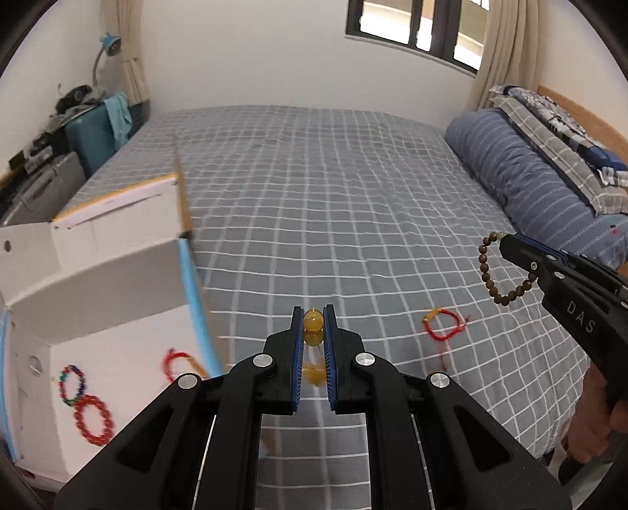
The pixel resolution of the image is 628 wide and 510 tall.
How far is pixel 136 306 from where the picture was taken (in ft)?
0.861

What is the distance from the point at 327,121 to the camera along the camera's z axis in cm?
89.3

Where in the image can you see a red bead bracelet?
(92, 420)

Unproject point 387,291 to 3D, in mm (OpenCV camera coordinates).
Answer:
(118, 53, 362)

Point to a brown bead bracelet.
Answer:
(486, 271)

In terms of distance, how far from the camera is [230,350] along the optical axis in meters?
0.274

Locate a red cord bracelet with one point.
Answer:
(441, 324)

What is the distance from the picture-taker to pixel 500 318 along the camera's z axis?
32.9 centimetres

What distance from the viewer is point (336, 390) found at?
6.6cm

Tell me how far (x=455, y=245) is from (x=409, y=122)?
0.819 m

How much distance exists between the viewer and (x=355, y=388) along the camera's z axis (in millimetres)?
67

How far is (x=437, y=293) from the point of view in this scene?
1.199 ft

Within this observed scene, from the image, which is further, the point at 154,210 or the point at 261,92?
the point at 261,92

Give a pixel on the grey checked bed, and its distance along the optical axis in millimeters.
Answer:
(314,204), 525 millimeters

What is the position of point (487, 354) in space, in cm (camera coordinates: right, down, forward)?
(27.9, 15.4, 28.6)

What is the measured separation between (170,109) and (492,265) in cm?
145.5

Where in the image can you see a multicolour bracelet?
(72, 382)

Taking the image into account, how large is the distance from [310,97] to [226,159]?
1.917ft

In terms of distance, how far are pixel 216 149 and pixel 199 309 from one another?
2.341 ft

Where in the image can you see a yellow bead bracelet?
(313, 319)

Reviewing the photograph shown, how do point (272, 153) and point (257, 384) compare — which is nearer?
point (257, 384)

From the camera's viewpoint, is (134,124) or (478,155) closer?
(478,155)

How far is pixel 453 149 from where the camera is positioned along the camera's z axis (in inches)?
34.71
